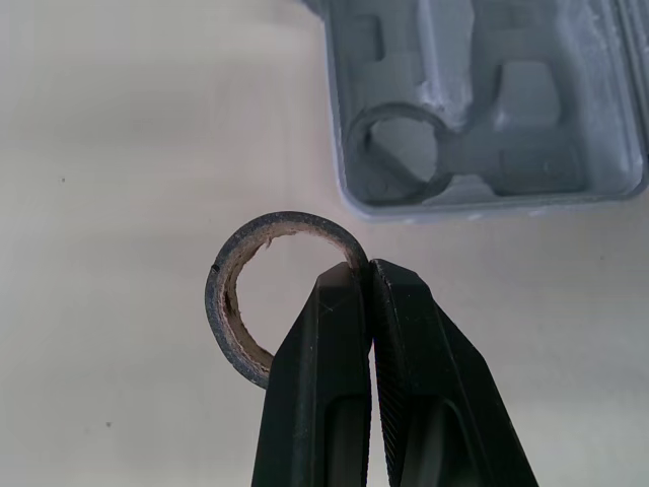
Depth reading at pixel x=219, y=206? approx. 15.4 cm
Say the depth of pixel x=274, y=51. approx. 16.7 cm
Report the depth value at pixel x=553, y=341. approx. 15.6 cm
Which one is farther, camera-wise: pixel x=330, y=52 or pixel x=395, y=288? pixel x=330, y=52
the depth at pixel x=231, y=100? approx. 16.2 cm
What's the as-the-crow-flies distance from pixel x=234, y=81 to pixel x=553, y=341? approx. 16.4 cm
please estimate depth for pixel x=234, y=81 approx. 16.3 cm
